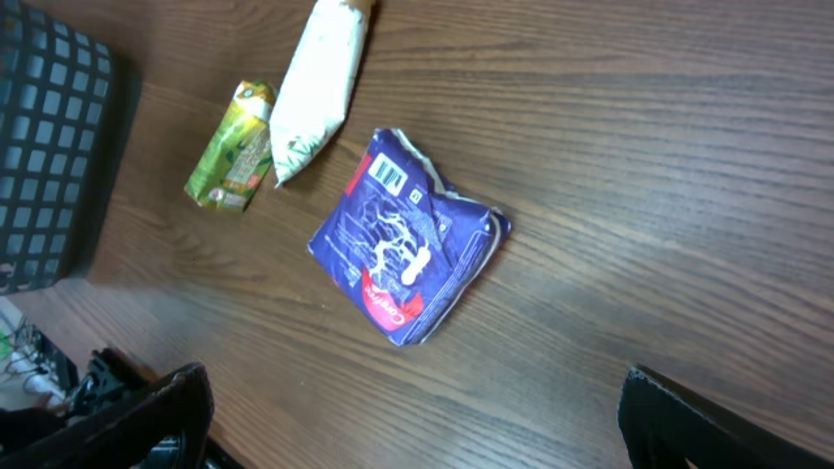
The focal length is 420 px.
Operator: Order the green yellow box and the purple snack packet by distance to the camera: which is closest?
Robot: the purple snack packet
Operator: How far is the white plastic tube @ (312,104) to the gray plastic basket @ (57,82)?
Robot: 0.337 m
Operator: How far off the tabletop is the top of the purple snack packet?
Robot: 0.065 m
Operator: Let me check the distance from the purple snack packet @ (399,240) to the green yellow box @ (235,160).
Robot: 0.216 m
